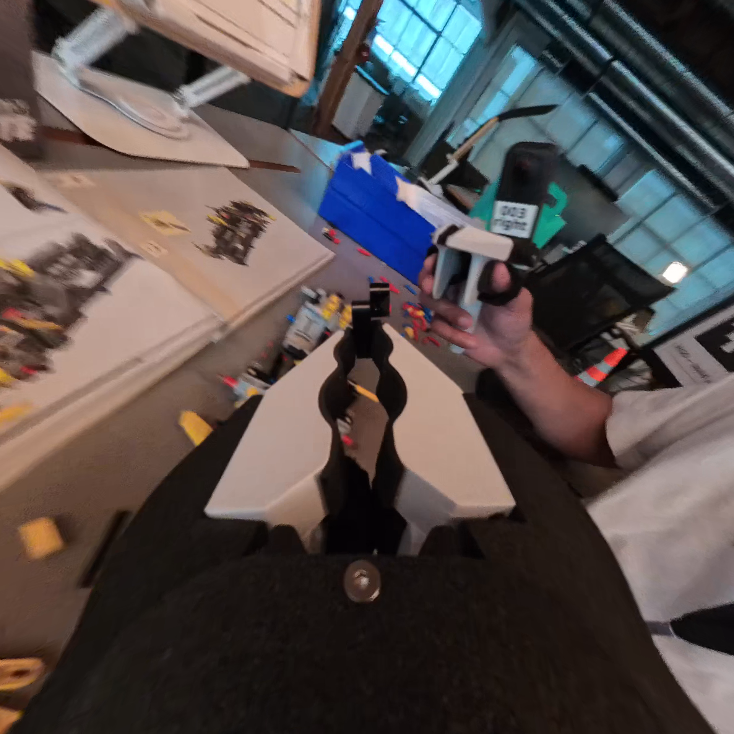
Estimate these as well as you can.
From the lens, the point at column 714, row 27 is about 312.5 cm away.
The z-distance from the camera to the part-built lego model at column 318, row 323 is 28.2 cm.
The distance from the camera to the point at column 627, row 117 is 468.6 cm.
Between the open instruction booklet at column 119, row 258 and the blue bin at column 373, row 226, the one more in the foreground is the open instruction booklet.
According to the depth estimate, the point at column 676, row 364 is 66.5 cm from the camera.
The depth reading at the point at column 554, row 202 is 119.8 cm.
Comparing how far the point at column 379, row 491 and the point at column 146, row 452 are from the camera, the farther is the point at column 379, row 491.
